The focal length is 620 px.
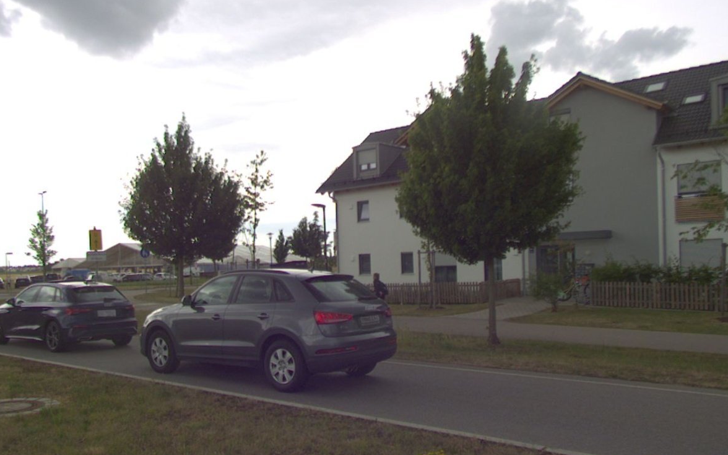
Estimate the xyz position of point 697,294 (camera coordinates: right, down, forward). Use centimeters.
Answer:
(1088, 220, 2184)

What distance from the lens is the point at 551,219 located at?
44.7 feet

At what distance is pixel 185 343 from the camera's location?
8867 mm

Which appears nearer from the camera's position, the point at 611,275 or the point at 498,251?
the point at 498,251

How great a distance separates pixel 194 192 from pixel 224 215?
1.28 meters

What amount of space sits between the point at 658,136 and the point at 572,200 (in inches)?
556

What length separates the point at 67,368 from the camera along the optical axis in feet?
29.6

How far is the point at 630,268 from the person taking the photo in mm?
23093

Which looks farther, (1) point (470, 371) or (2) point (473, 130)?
(2) point (473, 130)

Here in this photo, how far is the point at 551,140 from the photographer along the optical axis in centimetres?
1396

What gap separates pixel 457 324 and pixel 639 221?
11410 millimetres

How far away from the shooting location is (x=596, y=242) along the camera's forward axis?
2757 cm

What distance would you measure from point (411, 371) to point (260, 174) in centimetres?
2108

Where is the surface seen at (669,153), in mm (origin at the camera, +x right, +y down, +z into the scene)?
(11806, -2747, 26165)

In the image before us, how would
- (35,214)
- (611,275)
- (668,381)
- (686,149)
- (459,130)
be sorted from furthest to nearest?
(35,214)
(686,149)
(611,275)
(459,130)
(668,381)

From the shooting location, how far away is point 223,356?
329 inches

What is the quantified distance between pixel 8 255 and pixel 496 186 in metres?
53.6

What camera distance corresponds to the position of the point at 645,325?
18151mm

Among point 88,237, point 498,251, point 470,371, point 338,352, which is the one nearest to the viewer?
point 338,352

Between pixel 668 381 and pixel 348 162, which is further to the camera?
pixel 348 162

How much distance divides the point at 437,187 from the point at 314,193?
863 inches

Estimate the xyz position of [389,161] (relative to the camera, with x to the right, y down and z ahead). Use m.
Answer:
(1.28, -3.54, 34.84)

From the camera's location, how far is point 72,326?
36.5 feet
